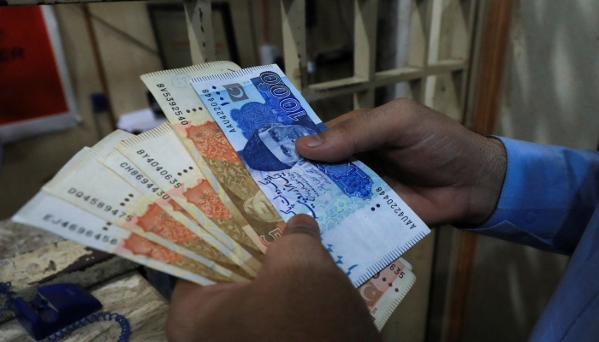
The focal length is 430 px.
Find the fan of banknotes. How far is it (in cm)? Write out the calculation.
Position in the image: (228, 188)
Edge pixels: (68, 164), (427, 229)
Size in the image = √((427 − 68)² + (229 − 164)²) = 365 px
Real size ≈ 21.9 cm
Depth = focal length × real size / size in the image = 430 × 21.9 / 365 = 25.8 cm
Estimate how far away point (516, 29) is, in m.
0.468
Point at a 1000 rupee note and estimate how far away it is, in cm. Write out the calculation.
Position in the image: (303, 181)
Edge pixels: (214, 75), (395, 258)
Size in the image = √((395 − 214)² + (258 − 75)²) = 257 px
Real size ≈ 16.5 cm
Depth = focal length × real size / size in the image = 430 × 16.5 / 257 = 27.6 cm
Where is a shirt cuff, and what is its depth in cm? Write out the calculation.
Position in the image: (530, 197)
Edge pixels: (524, 244), (537, 144)
Size in the image = √((537 − 524)² + (244 − 144)²) = 101 px
Real size ≈ 8.2 cm
Depth = focal length × real size / size in the image = 430 × 8.2 / 101 = 34.9 cm
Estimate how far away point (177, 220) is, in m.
0.237
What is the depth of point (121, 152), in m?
0.244
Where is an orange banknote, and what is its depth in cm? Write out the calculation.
Position in the image: (109, 238)
Edge pixels: (24, 205), (229, 280)
Size in the image = √((229 − 24)² + (280 − 205)²) = 218 px
Real size ≈ 10.9 cm
Depth = focal length × real size / size in the image = 430 × 10.9 / 218 = 21.5 cm
